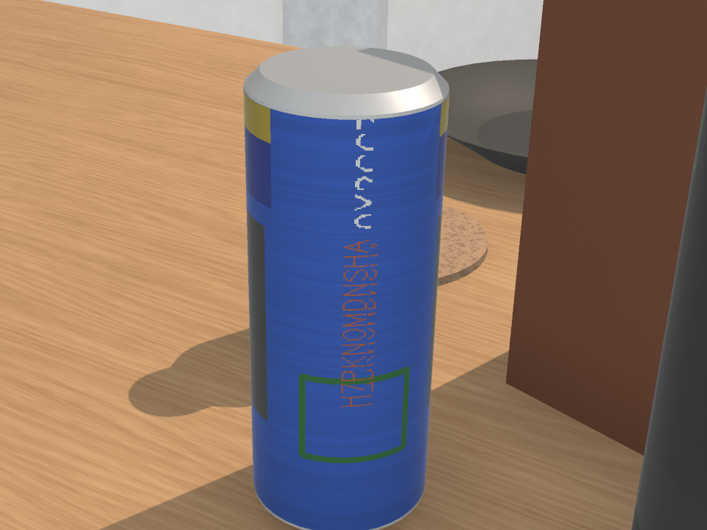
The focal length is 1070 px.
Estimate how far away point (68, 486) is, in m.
0.33
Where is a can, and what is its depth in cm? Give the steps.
Pixel: (342, 280)
Edges: (248, 288), (437, 288)
Apparent size = 437 − 248 = 189 px
Physical size ≈ 5.1 cm
Distance = focal length × physical size / apparent size = 1070 × 5.1 / 189 = 28.9 cm
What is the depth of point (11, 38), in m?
0.82
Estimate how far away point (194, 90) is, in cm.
70.8
